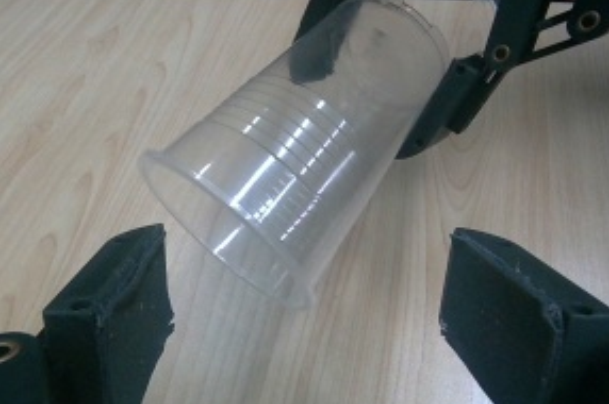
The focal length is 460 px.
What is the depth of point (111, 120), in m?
0.327
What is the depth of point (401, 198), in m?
0.256
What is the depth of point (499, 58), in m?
0.141
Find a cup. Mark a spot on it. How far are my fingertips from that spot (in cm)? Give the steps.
Where the fingertips would meet: at (303, 275), depth ≈ 11.4 cm
Cup: at (265, 179), depth ≈ 12.5 cm
Forward = object depth - fingertip depth = 12.5 - 11.4 = 1.1 cm
Right of the fingertips ≈ -0.9 cm
Down from the fingertips ≈ -2.5 cm
Distance = √(forward² + right² + down²) = √(1.1² + (-0.9)² + (-2.5)²) = 2.9 cm
